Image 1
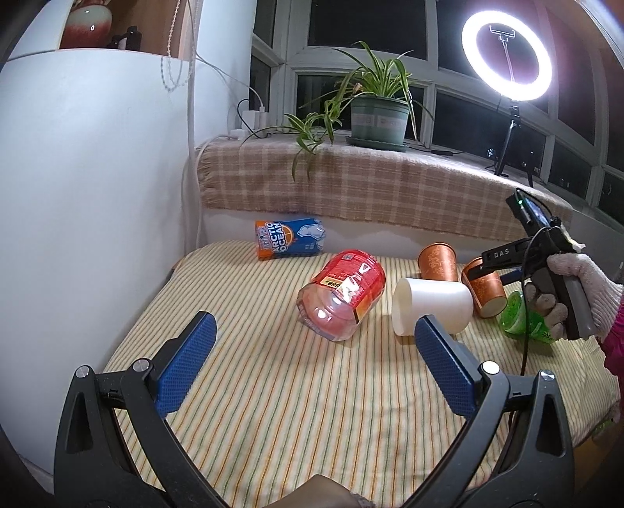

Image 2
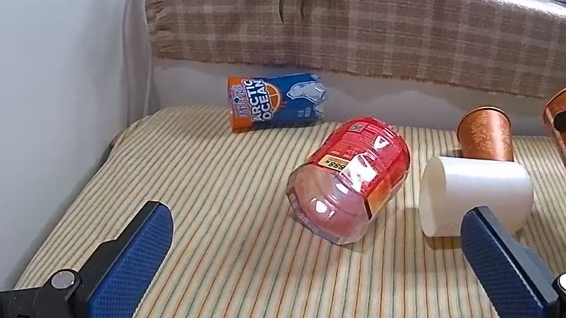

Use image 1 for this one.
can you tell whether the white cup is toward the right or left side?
Right
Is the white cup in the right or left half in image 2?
Right
